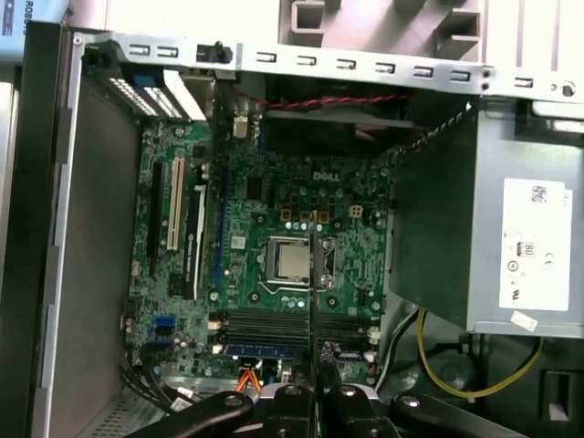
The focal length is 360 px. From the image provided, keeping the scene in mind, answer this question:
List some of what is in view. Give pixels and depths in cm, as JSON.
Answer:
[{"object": "blue-edged stick", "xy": [265, 349], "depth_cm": 33.8}]

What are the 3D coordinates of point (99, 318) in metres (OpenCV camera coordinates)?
(-0.156, 0.077, 0.292)

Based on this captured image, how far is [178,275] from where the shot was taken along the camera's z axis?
34.6 centimetres

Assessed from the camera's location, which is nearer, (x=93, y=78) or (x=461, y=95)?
(x=461, y=95)

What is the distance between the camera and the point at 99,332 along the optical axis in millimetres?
294

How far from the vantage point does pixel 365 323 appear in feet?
1.15

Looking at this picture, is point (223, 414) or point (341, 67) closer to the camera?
point (223, 414)

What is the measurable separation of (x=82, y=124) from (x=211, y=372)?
0.24 metres

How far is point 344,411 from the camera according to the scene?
3.96 inches

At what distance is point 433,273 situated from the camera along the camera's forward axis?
0.872 feet

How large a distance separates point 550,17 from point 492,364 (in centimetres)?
36.8

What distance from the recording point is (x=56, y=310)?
0.641 feet

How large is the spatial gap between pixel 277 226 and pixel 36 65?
22.1cm

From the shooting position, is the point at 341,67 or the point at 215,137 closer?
the point at 341,67

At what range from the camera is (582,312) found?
8.52 inches

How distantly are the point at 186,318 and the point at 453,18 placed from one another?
0.38 m

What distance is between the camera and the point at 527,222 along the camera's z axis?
8.55 inches

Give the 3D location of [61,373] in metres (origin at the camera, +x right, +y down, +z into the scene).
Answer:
(-0.153, 0.100, 0.239)
